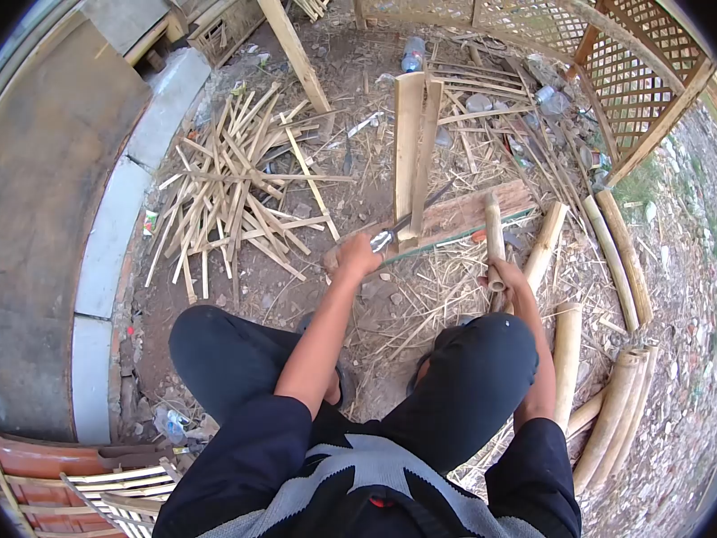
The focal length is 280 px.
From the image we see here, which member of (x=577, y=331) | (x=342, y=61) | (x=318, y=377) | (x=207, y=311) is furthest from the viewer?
(x=342, y=61)

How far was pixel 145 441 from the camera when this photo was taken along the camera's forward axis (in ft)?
2.386

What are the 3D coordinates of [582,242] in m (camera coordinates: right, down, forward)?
(0.788, -0.103, 0.731)

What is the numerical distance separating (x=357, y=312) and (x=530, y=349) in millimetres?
562

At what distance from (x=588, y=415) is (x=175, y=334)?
1093 mm

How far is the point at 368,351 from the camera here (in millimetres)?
757

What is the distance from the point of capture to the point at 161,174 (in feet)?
2.944

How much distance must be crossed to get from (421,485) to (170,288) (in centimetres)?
94.0

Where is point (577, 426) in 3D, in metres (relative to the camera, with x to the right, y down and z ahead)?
(0.702, 0.493, 0.557)

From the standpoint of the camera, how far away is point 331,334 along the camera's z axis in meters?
0.424

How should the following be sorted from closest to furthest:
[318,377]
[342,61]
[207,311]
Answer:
[207,311]
[318,377]
[342,61]

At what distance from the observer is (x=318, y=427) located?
1.542ft

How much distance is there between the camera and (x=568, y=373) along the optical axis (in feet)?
1.938

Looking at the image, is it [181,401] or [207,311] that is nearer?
[207,311]

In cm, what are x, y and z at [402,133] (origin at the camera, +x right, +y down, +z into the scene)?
(6.9, -21.4, 39.3)

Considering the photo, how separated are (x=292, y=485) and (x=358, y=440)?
0.700ft

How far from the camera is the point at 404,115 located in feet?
1.178

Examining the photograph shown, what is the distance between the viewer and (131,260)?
0.843m

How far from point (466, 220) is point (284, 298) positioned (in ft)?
1.951

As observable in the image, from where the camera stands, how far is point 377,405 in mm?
710

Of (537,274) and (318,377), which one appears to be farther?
(537,274)

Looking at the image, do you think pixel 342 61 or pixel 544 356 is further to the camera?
pixel 342 61

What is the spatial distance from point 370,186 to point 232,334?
0.662 metres
